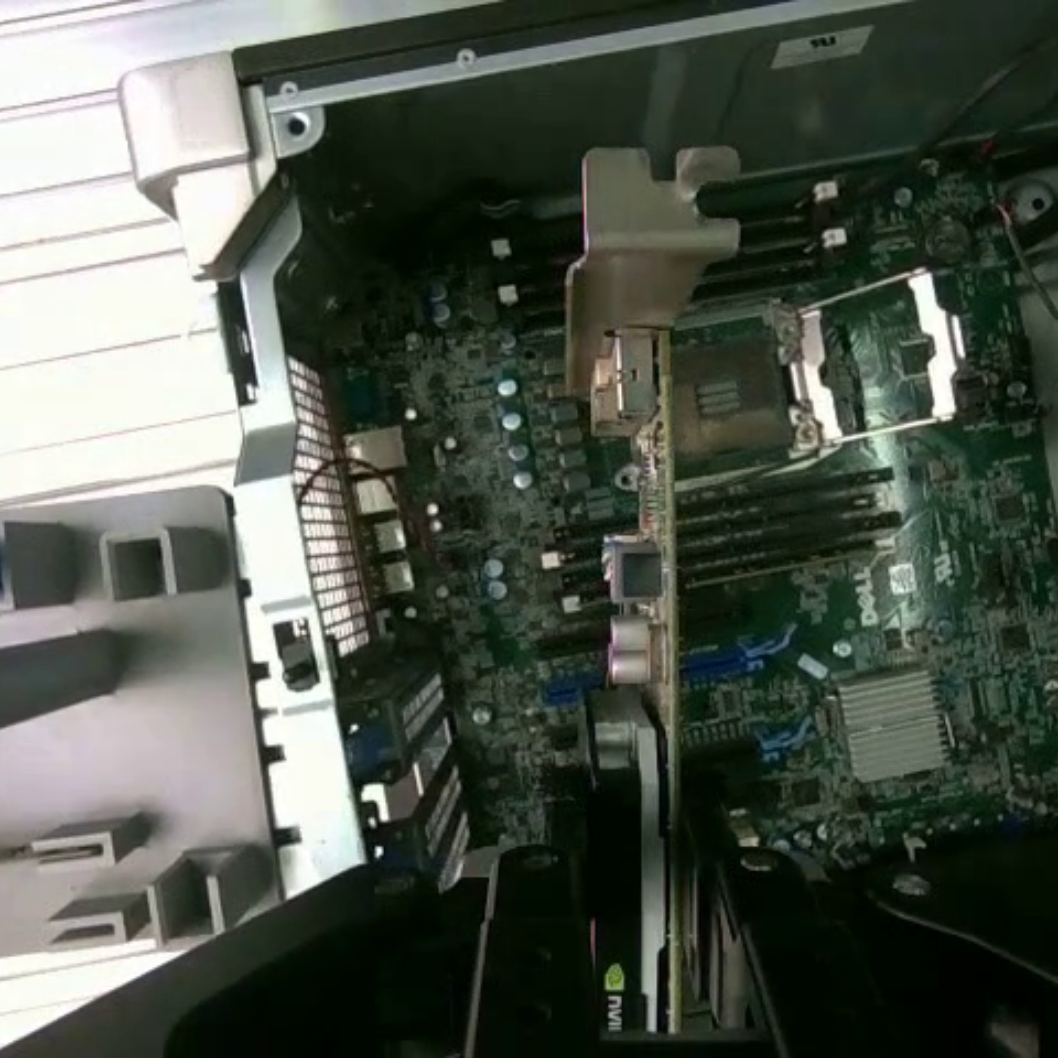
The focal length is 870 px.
(1) In a mirror-image copy of this picture, where would the gpu at 631,750 be relative to the small finned heatsink at 889,724: right or left?
Solution: right
(2) If the photo were rotated 90 degrees clockwise, would the small finned heatsink at 889,724 appear below or above the gpu at 631,750?
Solution: below
